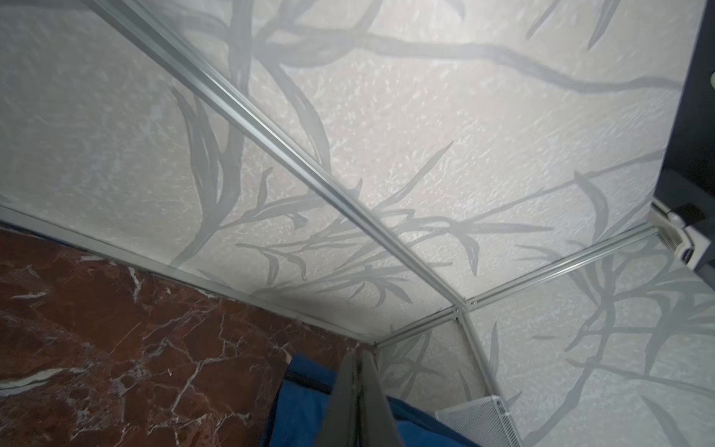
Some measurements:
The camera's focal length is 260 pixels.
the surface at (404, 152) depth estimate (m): 0.456
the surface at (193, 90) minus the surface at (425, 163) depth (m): -0.150
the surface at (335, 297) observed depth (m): 0.785
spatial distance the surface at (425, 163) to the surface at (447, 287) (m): 0.457
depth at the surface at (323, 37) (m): 0.316
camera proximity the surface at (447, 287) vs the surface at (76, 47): surface at (76, 47)
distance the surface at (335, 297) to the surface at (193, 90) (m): 0.602
